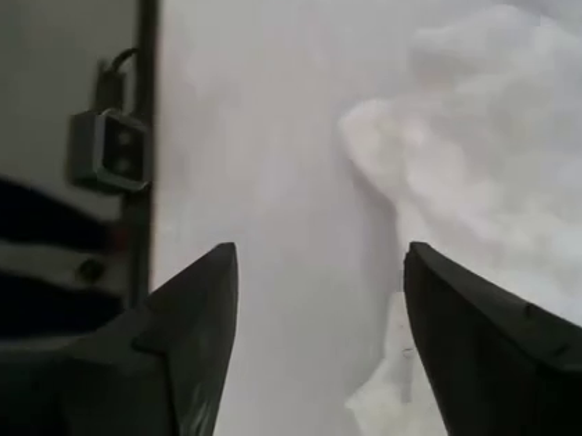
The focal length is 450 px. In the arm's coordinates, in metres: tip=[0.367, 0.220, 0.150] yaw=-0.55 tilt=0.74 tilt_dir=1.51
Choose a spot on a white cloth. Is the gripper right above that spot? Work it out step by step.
White cloth: pixel (552, 146)
Going straight down, the gripper lands at: (403, 289)
Error right in the image: about 0.076 m
Error up in the image: about 0.068 m
Image right, in the arm's axes = (cos(yaw), sin(yaw)) = (cos(-0.55), sin(-0.55)) = (0.853, -0.523)
Image up, in the arm's axes = (-sin(yaw), cos(yaw)) = (0.523, 0.853)
Move = error right * image right + error up * image up = 0.076 * (0.853, -0.523) + 0.068 * (0.523, 0.853) = (0.100, 0.018) m
Goal = tip + move = (0.367, 0.220) + (0.100, 0.018) = (0.467, 0.238) m
Length of the move = sqrt(0.100^2 + 0.018^2) = 0.102 m
Lined up (within 0.02 m)? 0.102 >= 0.02, so no
